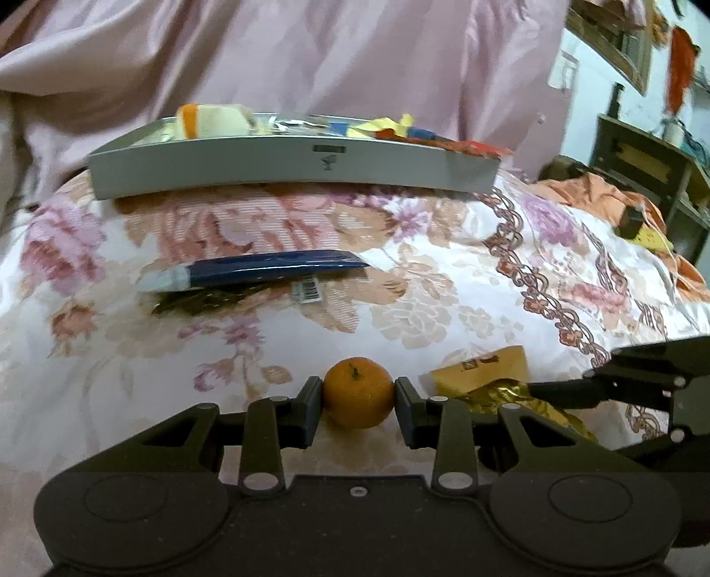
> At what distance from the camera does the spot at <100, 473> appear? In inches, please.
roughly 1.9 inches
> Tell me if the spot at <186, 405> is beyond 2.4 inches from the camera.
yep
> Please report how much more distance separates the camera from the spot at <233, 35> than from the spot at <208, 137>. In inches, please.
roughly 6.9 inches
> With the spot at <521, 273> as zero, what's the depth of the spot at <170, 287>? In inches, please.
roughly -4.4 inches
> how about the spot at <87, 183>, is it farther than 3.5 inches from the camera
yep
